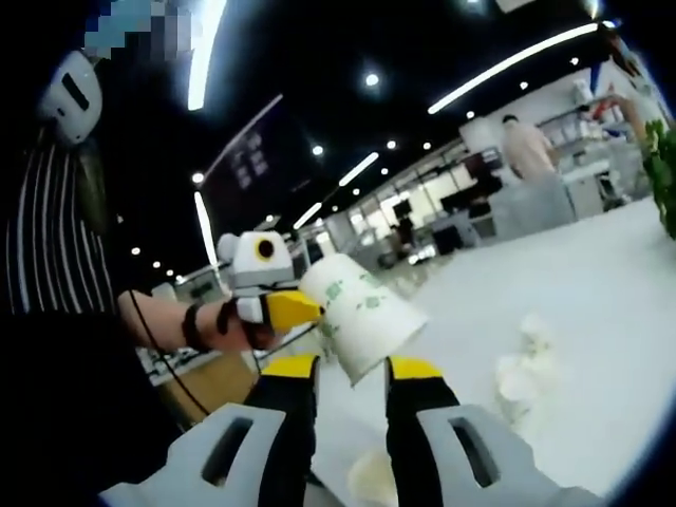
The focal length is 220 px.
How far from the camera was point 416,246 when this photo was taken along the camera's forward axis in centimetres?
513.2

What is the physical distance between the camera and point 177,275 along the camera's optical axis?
482.2cm

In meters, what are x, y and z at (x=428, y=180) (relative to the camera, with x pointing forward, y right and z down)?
(5.198, 2.007, -1.950)

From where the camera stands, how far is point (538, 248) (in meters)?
0.668

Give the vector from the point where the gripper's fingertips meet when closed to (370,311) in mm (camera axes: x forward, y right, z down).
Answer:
(2, 1, -24)

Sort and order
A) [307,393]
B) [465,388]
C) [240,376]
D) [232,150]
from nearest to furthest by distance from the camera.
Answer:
1. [307,393]
2. [465,388]
3. [232,150]
4. [240,376]

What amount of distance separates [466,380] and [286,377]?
0.396 metres

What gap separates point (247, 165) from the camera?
0.674 meters

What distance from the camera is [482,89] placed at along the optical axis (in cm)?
289.6

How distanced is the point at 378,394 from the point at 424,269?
423.5 centimetres

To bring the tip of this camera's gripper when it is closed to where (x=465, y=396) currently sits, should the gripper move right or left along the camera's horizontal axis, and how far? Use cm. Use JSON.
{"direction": "right", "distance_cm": 19.2}

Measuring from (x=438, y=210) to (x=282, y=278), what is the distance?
5612 mm

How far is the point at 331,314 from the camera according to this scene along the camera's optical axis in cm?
13.9

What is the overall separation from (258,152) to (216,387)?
1.848 m

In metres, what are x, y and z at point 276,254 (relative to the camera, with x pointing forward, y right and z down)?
(0.254, -0.085, -0.004)

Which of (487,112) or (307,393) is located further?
(487,112)

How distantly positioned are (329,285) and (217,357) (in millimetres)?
1880

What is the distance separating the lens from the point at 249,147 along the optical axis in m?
0.643

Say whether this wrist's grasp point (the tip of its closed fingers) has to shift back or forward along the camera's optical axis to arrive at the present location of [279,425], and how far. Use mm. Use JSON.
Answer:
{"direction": "back", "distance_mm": 76}

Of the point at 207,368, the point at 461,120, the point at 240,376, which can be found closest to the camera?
the point at 207,368

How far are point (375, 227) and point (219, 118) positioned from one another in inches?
175.34

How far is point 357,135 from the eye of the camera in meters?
3.698

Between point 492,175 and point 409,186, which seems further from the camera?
point 409,186

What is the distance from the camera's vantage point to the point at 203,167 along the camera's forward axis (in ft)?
8.158

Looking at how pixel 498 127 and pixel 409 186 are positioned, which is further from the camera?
pixel 409 186

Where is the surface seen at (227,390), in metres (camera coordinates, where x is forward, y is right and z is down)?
(1.483, -1.052, 1.155)

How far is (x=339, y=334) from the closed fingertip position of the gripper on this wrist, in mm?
19
